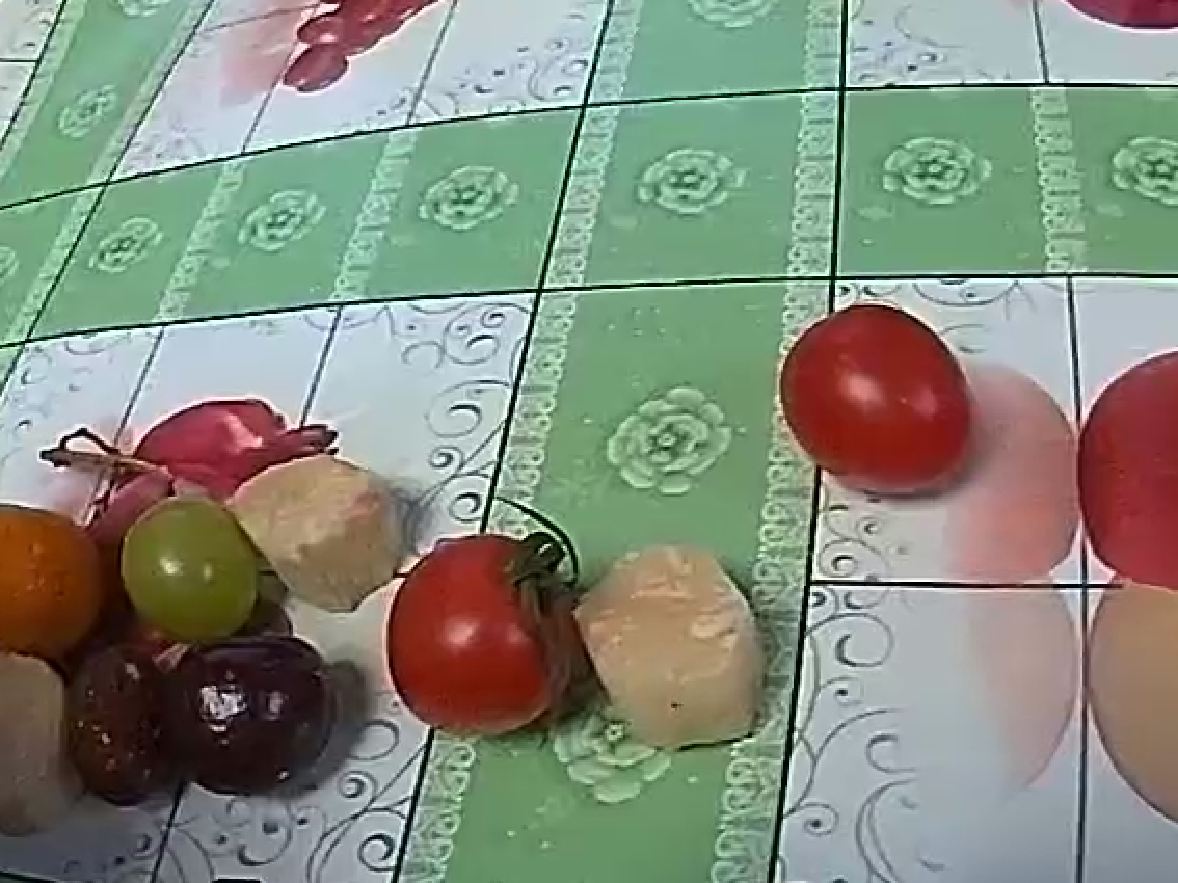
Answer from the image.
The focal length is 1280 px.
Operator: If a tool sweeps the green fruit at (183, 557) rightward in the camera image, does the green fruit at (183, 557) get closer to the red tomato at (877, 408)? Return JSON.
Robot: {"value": "yes"}
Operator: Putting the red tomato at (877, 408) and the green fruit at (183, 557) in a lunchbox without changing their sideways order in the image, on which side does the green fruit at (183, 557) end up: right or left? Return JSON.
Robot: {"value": "left"}
